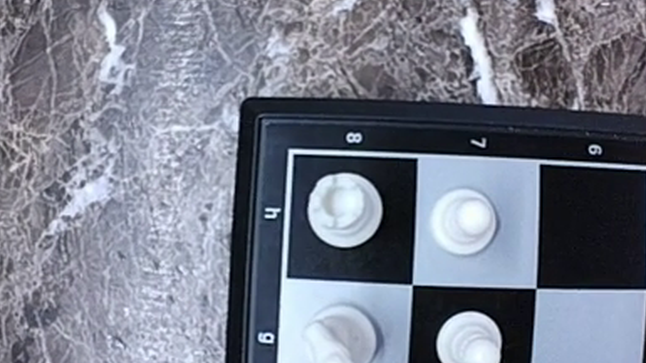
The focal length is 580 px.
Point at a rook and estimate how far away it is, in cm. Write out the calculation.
Location: (346, 209)
Edges: (307, 210), (381, 210)
Size in pixels = 381 − 307 = 74 px
Actual size ≈ 1.8 cm
Distance = focal length × actual size ÷ size in pixels = 580 × 1.8 ÷ 74 = 14.1 cm
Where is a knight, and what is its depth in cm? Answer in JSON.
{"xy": [343, 347], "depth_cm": 12.5}
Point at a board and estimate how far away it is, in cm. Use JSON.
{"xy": [596, 227], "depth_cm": 13.7}
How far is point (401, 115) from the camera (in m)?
0.145
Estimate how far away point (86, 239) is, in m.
0.167
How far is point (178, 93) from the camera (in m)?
0.168
